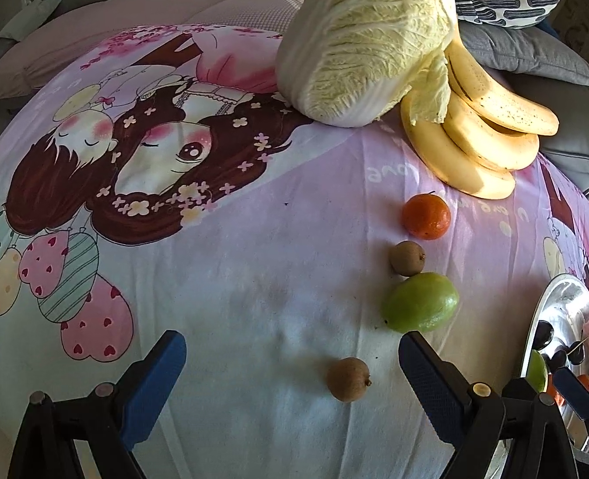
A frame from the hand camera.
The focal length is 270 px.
What is the depth value of the surface at (210, 433) (inches)?
4.8 inches or so.

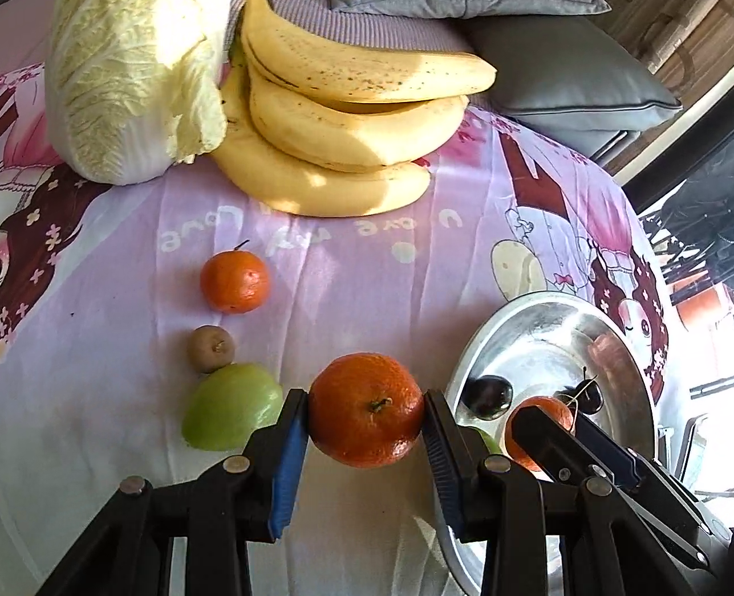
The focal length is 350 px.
What is the depth value of the surface at (183, 460) (inches)?
5.8 inches or so.

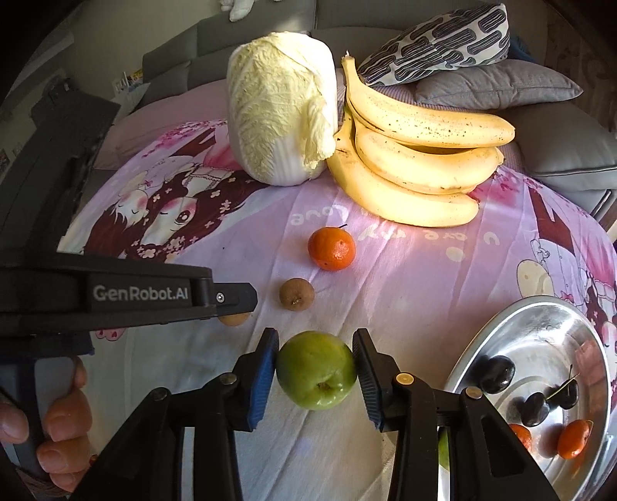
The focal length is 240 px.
What is the depth value of the surface at (171, 131) (inches)?
17.3 inches or so.

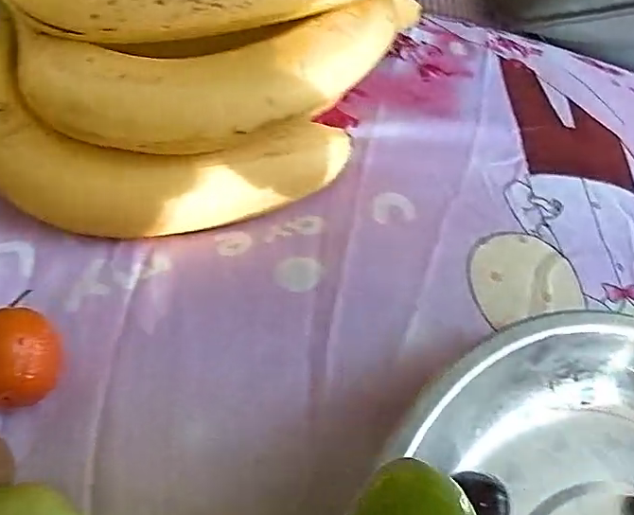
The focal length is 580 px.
What is the depth value of the surface at (303, 491) (inches)?
7.1 inches or so.

